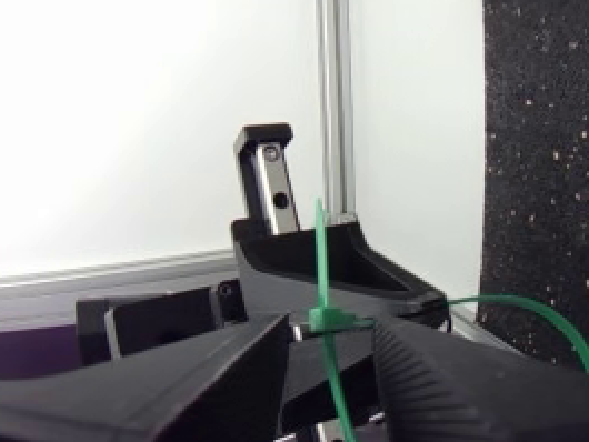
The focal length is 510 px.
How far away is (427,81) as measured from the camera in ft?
1.82

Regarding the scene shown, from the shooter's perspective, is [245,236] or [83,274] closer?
[245,236]

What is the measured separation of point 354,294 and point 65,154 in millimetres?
704

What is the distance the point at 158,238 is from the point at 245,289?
0.65 m

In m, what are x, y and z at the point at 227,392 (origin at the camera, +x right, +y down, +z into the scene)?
(-0.009, 0.023, 0.064)

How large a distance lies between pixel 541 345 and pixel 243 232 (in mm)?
338

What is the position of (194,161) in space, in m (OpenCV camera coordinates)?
(-0.157, -0.093, 0.777)

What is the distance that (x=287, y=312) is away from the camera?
6.07 inches

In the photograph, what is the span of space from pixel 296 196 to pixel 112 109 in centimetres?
33.1

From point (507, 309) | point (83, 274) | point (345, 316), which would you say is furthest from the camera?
point (83, 274)

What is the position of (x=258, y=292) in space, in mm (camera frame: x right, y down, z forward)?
(-12, 23, 165)

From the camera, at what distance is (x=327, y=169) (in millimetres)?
819

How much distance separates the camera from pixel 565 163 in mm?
356

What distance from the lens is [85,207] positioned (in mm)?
746

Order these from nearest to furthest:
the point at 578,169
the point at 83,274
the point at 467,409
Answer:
the point at 467,409 < the point at 578,169 < the point at 83,274

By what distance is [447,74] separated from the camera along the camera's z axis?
513 millimetres

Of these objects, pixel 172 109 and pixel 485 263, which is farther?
pixel 172 109

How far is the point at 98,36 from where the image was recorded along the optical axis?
0.68 meters

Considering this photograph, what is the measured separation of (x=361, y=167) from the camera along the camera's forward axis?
77.6 centimetres

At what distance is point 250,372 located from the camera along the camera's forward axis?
0.07m

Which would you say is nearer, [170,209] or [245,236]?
[245,236]

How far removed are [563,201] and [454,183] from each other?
0.18 meters

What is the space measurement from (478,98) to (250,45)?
0.41 m
